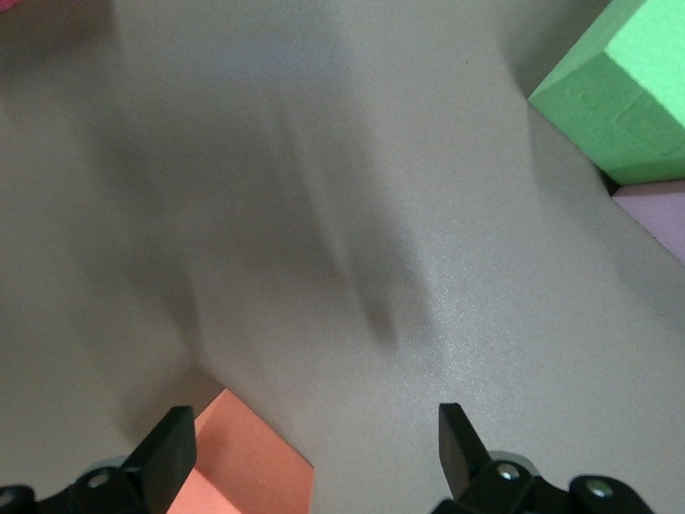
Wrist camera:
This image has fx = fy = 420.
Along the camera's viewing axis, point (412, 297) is 19.9 cm out.
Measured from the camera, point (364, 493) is 21.2 cm away.
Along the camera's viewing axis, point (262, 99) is 18.8 cm out.
